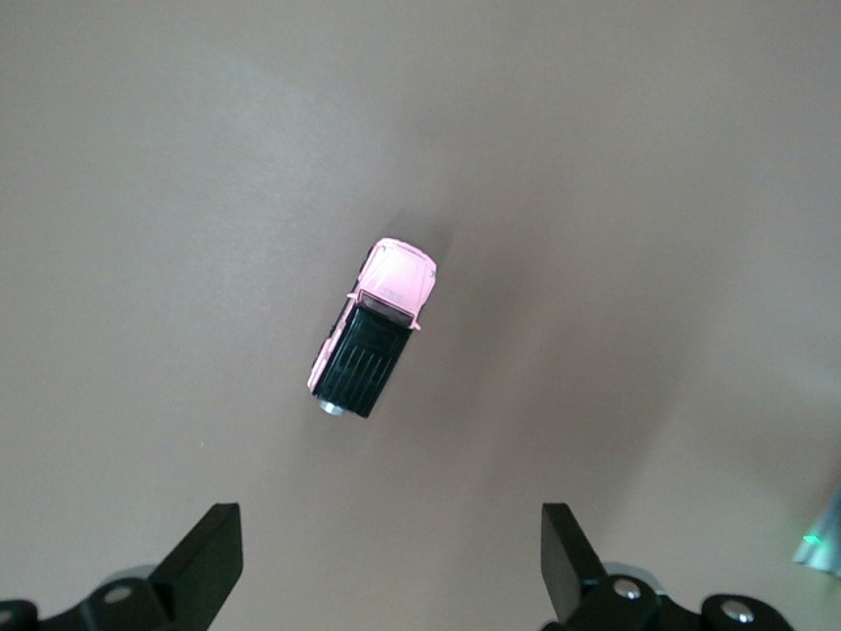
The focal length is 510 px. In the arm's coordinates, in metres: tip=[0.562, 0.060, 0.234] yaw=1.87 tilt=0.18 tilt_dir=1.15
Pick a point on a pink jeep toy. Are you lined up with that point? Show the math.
Pink jeep toy: at (360, 351)
Where the gripper would land: (371, 355)
Error right in the picture ≈ -0.007 m
Error up in the picture ≈ 0.003 m
Picture right, in the arm's axes = (cos(yaw), sin(yaw)) = (cos(1.87), sin(1.87)) = (-0.295, 0.956)
Picture up, in the arm's axes = (-sin(yaw), cos(yaw)) = (-0.956, -0.295)
Move = error right · picture right + error up · picture up = -0.007 · (-0.295, 0.956) + 0.003 · (-0.956, -0.295) = (-0.001, -0.008) m
Goal = tip + move = (0.562, 0.060) + (-0.001, -0.008) = (0.561, 0.052) m
Distance to move = √((-0.001)² + (-0.008)²) = 0.008 m
Lined up (within 0.02 m)? 0.008 < 0.02, so yes
